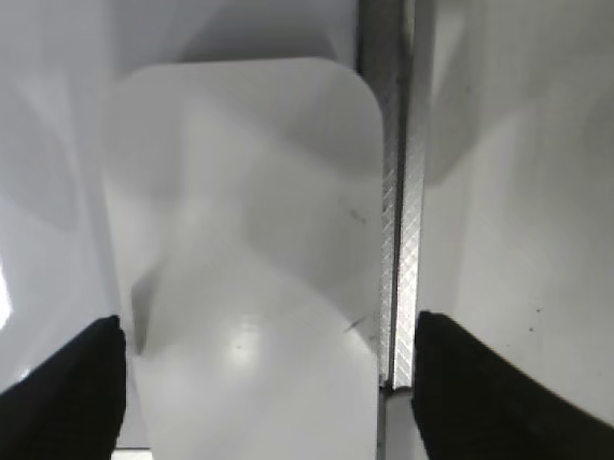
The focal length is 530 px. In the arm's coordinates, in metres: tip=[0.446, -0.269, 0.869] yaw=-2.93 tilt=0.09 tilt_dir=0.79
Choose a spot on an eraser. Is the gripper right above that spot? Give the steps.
Eraser: pixel (248, 291)
Spot straight below the gripper: (267, 339)
Error right in the picture ≈ -0.005 m
Error up in the picture ≈ 0.012 m
Picture right, in the arm's axes = (cos(yaw), sin(yaw)) = (cos(-2.93), sin(-2.93)) = (-0.978, -0.210)
Picture up, in the arm's axes = (-sin(yaw), cos(yaw)) = (0.210, -0.978)
Move = error right × picture right + error up × picture up = -0.005 × (-0.978, -0.210) + 0.012 × (0.210, -0.978) = (0.007, -0.011) m
Target = tip + move = (0.446, -0.269) + (0.007, -0.011) = (0.453, -0.280) m
Distance to move = √(0.007² + (-0.011)²) = 0.013 m
Lined up (within 0.02 m)? 0.013 < 0.02, so yes
